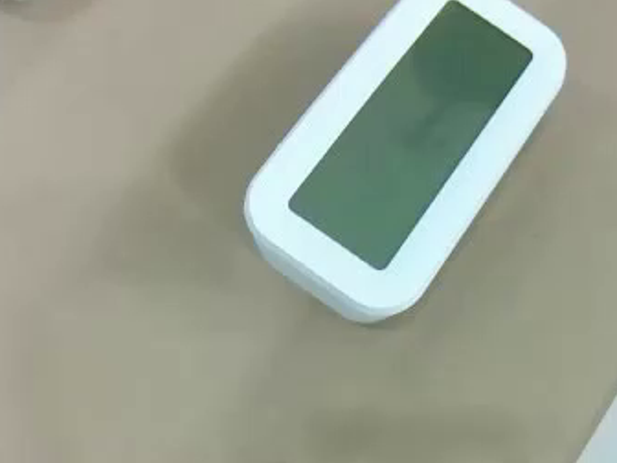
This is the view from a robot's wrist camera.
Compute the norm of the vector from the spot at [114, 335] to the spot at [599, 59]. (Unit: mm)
About 257 millimeters.

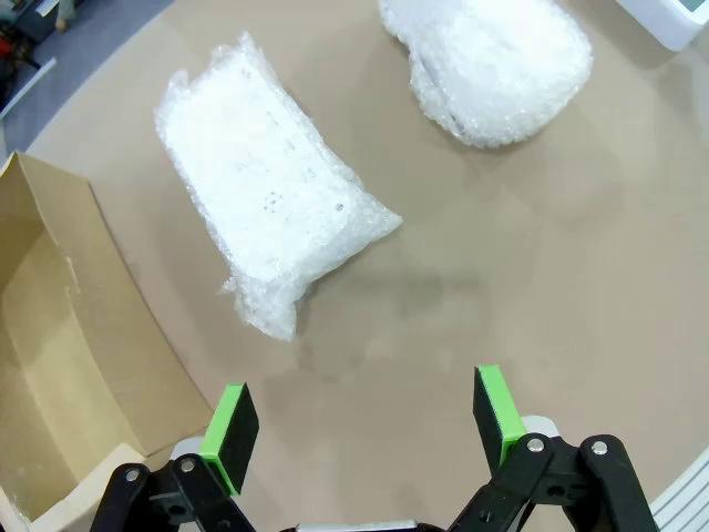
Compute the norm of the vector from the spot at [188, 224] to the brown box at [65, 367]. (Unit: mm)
About 178 millimeters.

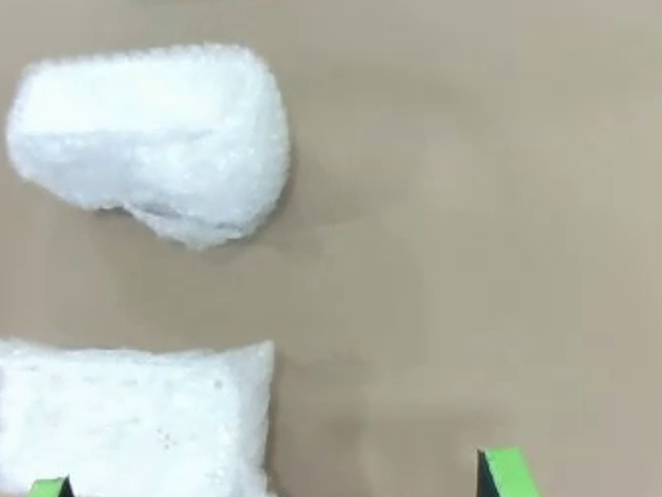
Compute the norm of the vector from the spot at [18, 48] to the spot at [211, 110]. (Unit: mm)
About 229 millimeters.

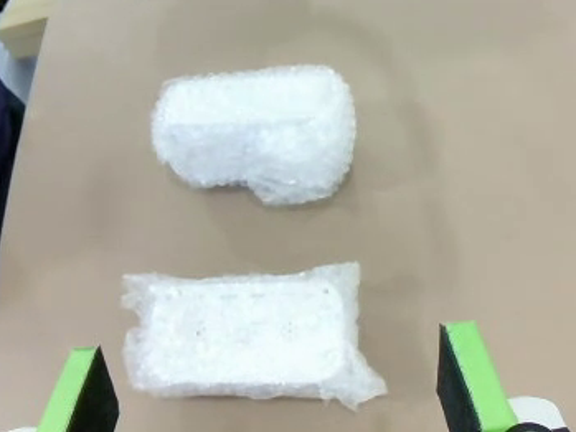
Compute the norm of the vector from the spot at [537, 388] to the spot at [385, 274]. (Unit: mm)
About 145 millimeters.

